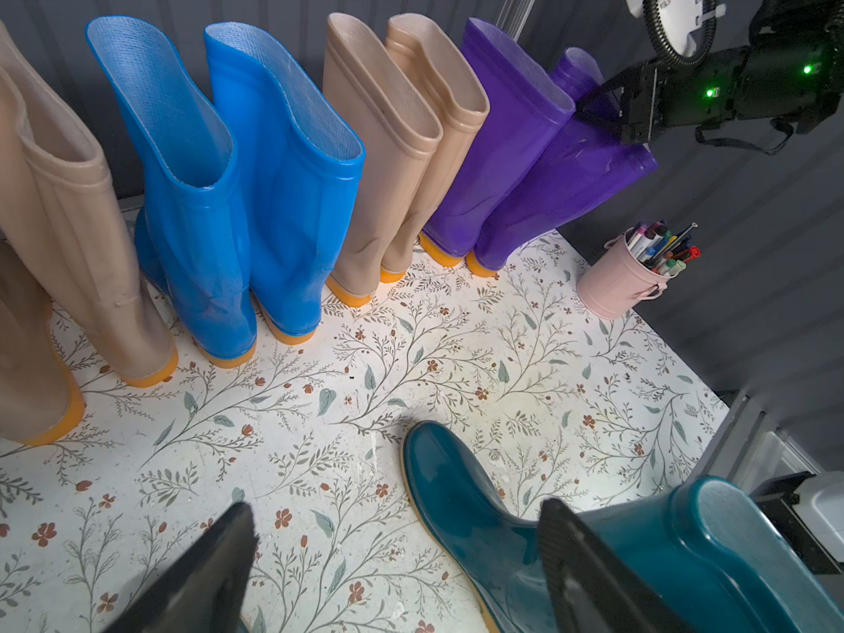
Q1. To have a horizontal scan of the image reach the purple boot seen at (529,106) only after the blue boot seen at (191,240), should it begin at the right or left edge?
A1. left

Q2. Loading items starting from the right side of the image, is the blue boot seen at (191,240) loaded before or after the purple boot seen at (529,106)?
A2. after

